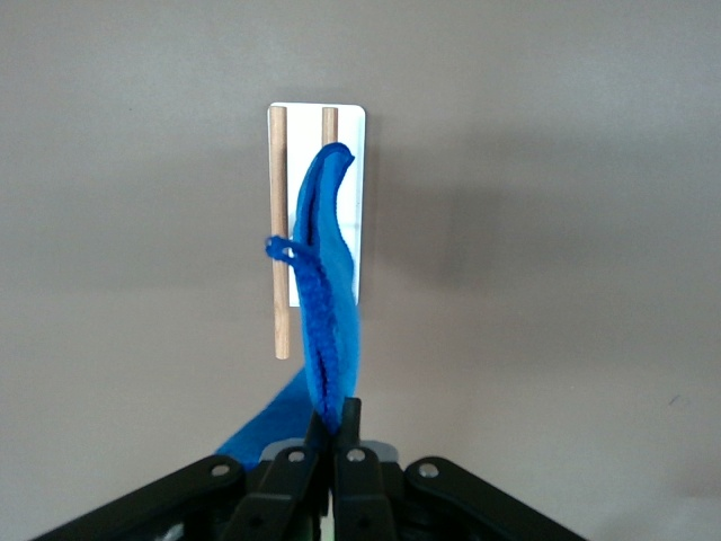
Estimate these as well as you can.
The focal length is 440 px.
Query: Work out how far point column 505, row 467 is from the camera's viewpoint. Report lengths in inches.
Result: The estimated depth of point column 505, row 467 from the camera is 25.4 inches.
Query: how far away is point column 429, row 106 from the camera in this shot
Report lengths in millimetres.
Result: Point column 429, row 106 lies at roughly 475 millimetres from the camera.
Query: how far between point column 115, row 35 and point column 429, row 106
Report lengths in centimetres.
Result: The Euclidean distance from point column 115, row 35 to point column 429, row 106 measures 34.1 centimetres.
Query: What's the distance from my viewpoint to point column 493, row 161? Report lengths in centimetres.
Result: Along the camera's viewing axis, point column 493, row 161 is 49.4 centimetres out.
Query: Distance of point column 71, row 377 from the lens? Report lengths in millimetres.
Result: The estimated depth of point column 71, row 377 from the camera is 603 millimetres.
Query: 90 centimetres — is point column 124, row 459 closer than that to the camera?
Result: Yes
